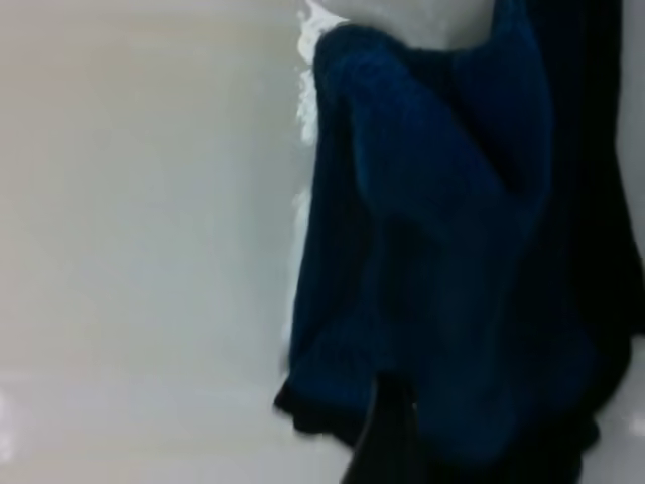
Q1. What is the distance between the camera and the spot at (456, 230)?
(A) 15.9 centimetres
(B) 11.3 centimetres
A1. (A)

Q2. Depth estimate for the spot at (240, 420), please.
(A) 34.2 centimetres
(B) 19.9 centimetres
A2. (B)

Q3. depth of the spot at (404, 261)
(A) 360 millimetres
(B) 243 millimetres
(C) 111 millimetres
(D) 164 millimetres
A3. (D)

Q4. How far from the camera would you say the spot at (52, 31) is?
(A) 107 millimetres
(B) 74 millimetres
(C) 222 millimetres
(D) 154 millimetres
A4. (D)

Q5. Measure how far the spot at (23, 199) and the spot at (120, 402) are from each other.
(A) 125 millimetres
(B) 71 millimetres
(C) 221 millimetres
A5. (B)

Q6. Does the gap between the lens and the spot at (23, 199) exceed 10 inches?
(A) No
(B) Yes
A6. (A)

